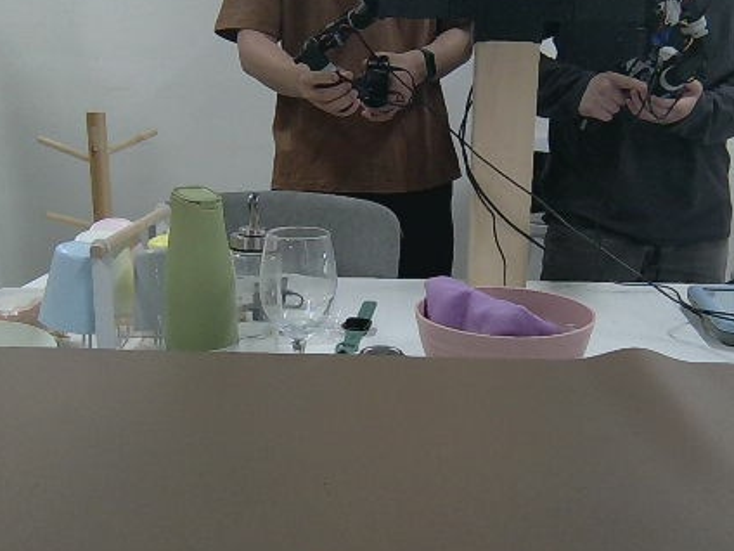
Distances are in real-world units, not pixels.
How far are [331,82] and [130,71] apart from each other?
49.12 inches

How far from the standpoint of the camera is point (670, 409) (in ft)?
1.953

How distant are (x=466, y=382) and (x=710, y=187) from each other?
113.0 cm

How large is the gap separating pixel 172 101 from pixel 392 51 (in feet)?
3.769

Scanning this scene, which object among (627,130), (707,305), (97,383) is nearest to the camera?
(97,383)

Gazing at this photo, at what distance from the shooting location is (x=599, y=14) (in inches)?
47.17

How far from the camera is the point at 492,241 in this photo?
1285 millimetres

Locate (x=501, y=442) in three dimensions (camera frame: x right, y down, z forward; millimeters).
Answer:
(91, 114, 541)

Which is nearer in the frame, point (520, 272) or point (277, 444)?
point (277, 444)

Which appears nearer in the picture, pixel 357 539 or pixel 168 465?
pixel 357 539

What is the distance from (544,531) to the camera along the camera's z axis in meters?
0.437

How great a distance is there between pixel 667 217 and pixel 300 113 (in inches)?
30.19

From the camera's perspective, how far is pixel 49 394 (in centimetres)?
62.7

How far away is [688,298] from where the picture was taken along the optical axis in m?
1.215

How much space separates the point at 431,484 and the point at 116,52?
233.9cm

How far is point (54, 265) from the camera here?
0.856 metres

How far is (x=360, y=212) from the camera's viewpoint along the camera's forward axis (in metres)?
1.421

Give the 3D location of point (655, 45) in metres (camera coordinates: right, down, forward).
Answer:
(0.475, -0.378, 1.315)

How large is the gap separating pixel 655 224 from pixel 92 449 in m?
1.308

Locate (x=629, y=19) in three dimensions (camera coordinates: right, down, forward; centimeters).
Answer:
(39.2, -38.2, 119.7)

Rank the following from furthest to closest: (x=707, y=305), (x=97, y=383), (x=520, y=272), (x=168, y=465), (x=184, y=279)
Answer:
(x=520, y=272)
(x=707, y=305)
(x=184, y=279)
(x=97, y=383)
(x=168, y=465)

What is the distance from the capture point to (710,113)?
4.833 ft
